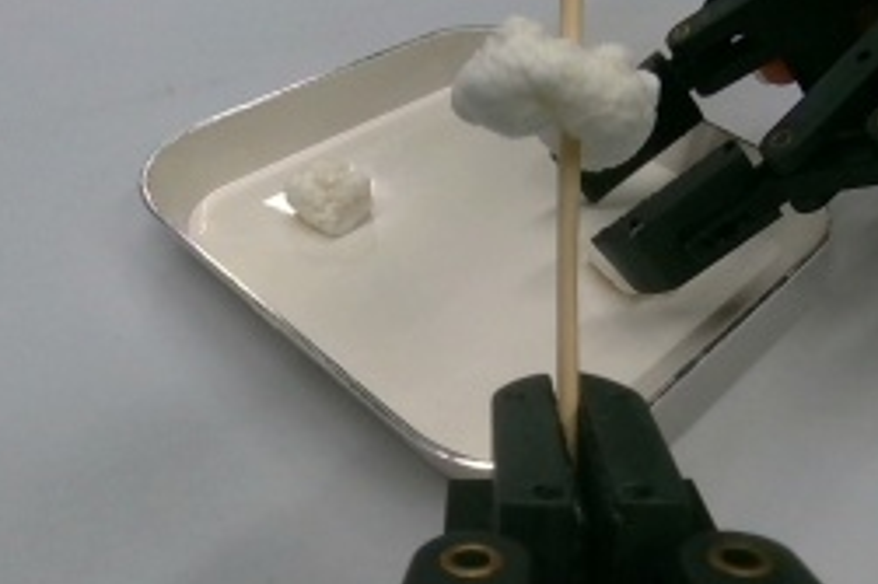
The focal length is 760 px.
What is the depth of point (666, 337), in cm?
19.8
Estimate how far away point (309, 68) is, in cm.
27.6
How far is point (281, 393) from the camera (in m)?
0.178
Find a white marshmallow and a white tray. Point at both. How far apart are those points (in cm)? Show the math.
White marshmallow: pixel (330, 197), depth ≈ 20.7 cm
White tray: pixel (414, 298), depth ≈ 20.0 cm
Offset in the image plane ≈ 3.7 cm
Depth offset = 20.7 - 20.0 = 0.7 cm
Total distance = sqrt(offset in the image plane^2 + depth offset^2) = sqrt(3.7^2 + 0.7^2) = 3.8 cm
